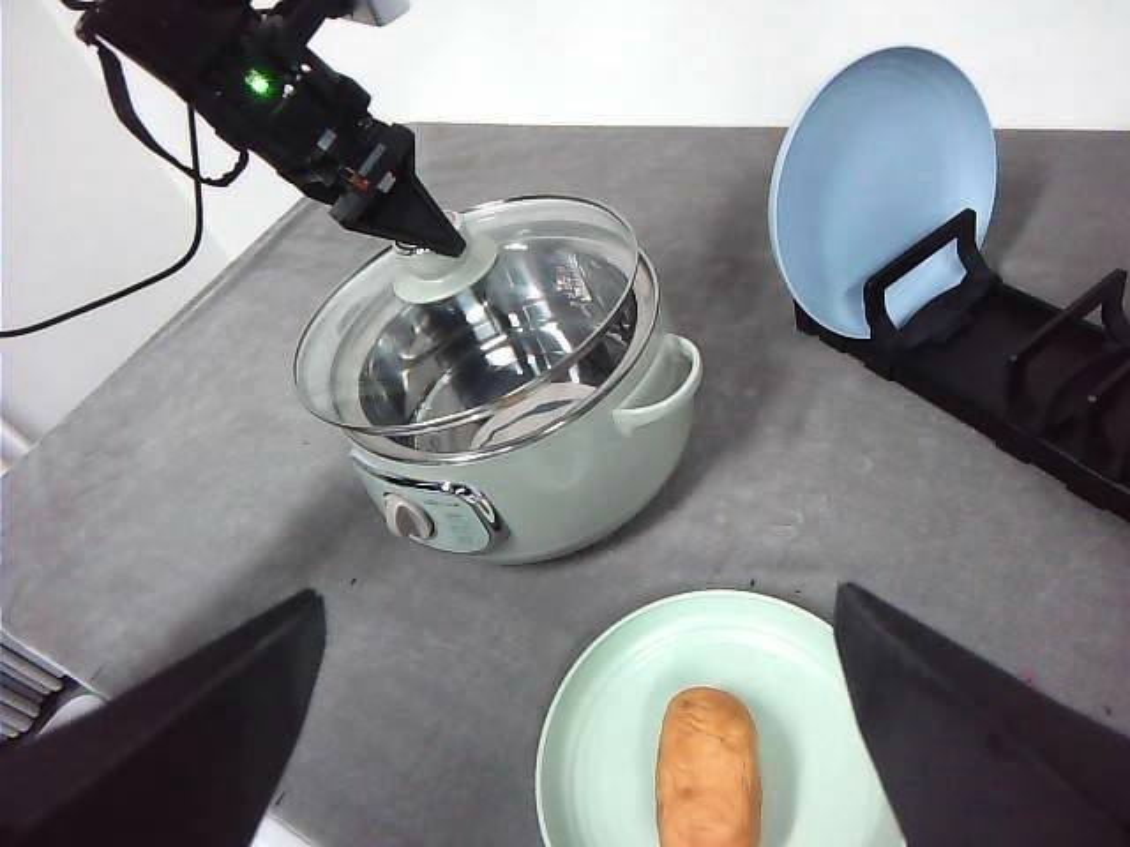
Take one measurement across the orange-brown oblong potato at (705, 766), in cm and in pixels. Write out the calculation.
True span ≈ 5.0 cm
Edge pixels: (657, 766), (758, 766)
Span in the image = 758 - 657 = 101 px
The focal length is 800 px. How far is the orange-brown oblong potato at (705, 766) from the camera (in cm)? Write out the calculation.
Depth = focal length · true span / span in the image = 800 · 5.0 / 101 = 39.6 cm
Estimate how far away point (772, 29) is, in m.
0.790
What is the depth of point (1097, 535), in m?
0.475
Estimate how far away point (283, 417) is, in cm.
76.8
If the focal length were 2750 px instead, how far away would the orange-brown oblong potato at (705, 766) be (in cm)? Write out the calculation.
Depth = focal length · true span / span in the image = 2750 · 5.0 / 101 = 136.1 cm
